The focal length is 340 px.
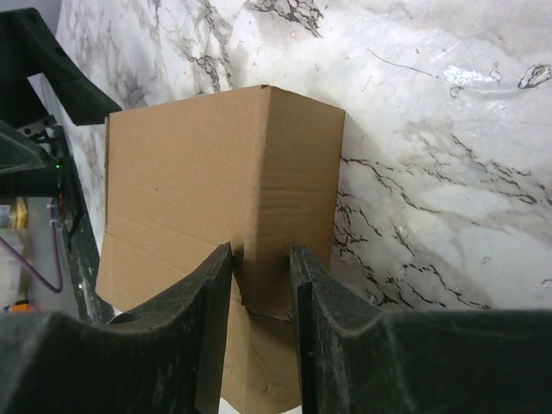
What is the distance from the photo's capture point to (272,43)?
7.90 inches

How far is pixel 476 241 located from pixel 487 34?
0.07 meters

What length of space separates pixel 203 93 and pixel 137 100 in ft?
0.41

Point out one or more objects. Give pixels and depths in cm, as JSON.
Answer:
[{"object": "box", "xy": [216, 172], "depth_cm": 15.5}]

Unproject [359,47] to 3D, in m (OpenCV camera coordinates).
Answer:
(0.038, -0.076, 0.159)

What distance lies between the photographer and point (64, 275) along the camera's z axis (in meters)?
0.56

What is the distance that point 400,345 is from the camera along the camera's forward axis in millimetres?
32

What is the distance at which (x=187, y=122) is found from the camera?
6.79 inches

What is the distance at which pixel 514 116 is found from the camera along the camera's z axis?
0.12 meters

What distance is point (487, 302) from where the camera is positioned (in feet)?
0.40

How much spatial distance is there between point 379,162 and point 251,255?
7.0 centimetres

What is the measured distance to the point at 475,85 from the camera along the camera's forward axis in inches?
4.87

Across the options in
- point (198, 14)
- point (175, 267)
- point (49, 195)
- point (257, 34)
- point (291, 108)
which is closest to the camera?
point (291, 108)

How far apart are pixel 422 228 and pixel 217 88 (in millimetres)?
172

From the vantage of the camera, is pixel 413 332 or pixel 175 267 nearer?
pixel 413 332

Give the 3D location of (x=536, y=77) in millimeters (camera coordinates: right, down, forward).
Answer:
(86, -43, 111)

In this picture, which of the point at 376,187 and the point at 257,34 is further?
the point at 257,34

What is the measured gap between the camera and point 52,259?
24.67 inches
